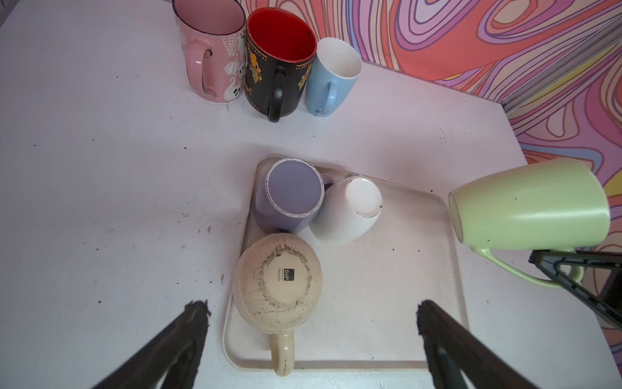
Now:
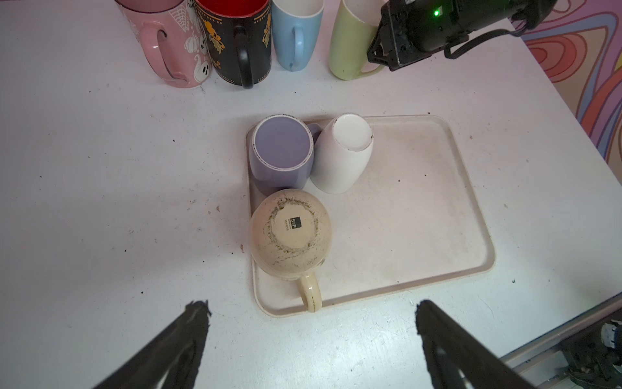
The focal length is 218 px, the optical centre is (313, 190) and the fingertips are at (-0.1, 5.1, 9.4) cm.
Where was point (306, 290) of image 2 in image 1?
[280, 349]
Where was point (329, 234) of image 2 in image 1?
[319, 294]
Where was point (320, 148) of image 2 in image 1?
[328, 200]
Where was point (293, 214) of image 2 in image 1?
[288, 265]
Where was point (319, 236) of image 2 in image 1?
[309, 295]
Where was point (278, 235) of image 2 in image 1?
[267, 284]
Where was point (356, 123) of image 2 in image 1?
[370, 190]
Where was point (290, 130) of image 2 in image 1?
[305, 178]
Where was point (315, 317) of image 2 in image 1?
[279, 379]
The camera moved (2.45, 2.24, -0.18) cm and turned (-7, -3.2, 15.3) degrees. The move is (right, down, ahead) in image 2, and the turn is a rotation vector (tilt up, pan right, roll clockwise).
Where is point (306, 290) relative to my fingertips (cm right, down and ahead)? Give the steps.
Match in image 1: (280, 349)
Lens distortion: small, but non-square pixels can throw off triangulation
Depth ~ 23.7 cm
Right of the camera ~ -0.7 cm
Down from the camera ~ 10.1 cm
From the fingertips = (right, down, depth) - fingertips = (-0.7, 10.1, 23.7) - (-0.1, 5.1, 9.4) = (-0.6, 5.0, 14.3) cm
Between the fingers? no
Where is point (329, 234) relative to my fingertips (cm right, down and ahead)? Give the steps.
Match in image 1: (319, 294)
Lens distortion: small, but non-square pixels can throw off triangulation
Depth ~ 24.6 cm
Right of the camera ~ 1.9 cm
Down from the camera ~ 4.6 cm
From the fingertips = (right, down, depth) - fingertips = (1.9, 4.6, 24.6) - (-0.1, 5.1, 9.4) = (2.0, -0.5, 15.2) cm
Between the fingers? no
